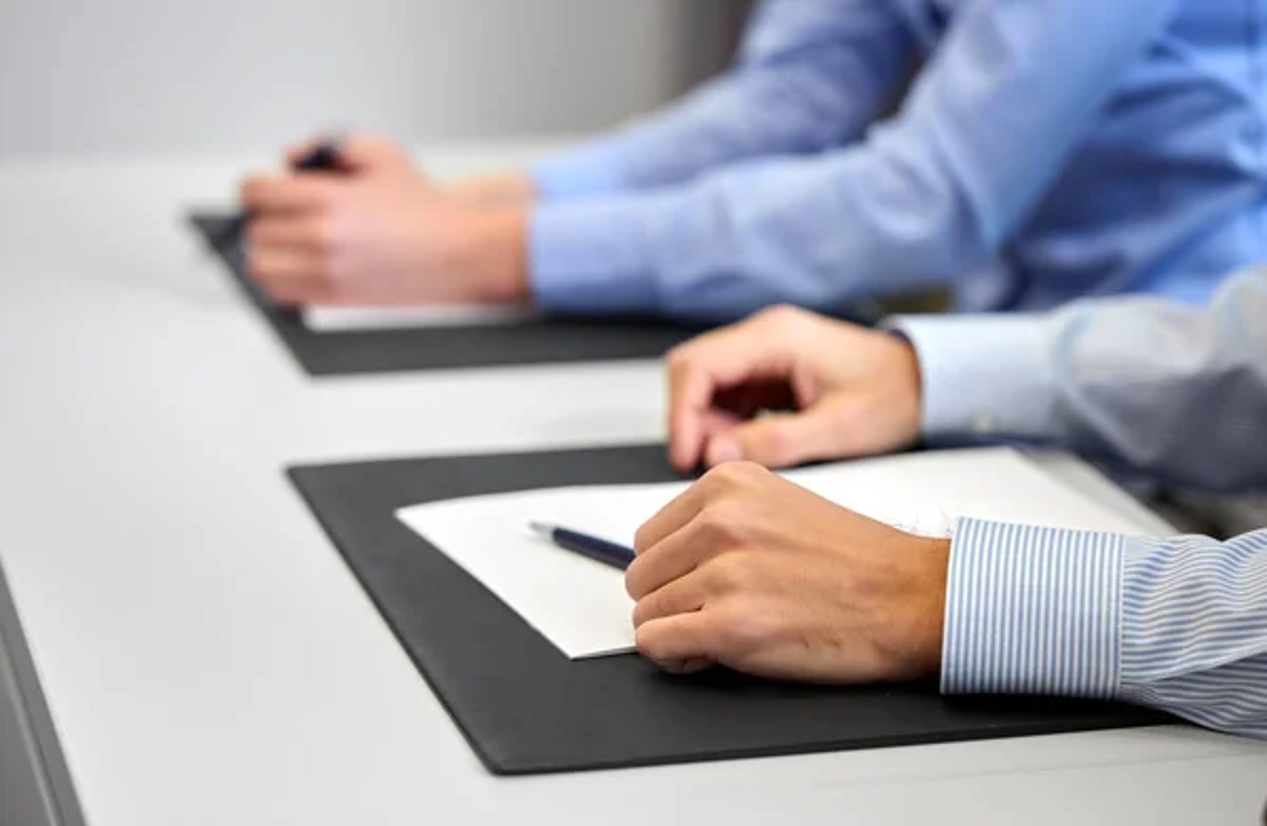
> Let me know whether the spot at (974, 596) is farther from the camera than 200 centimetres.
No
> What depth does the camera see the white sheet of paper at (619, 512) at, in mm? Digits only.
1256
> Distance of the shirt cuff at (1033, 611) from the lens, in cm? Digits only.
111.6
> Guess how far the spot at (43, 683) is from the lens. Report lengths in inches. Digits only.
43.0
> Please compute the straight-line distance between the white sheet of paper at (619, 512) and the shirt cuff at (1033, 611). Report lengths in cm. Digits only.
21.2
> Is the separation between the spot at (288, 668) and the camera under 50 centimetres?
No
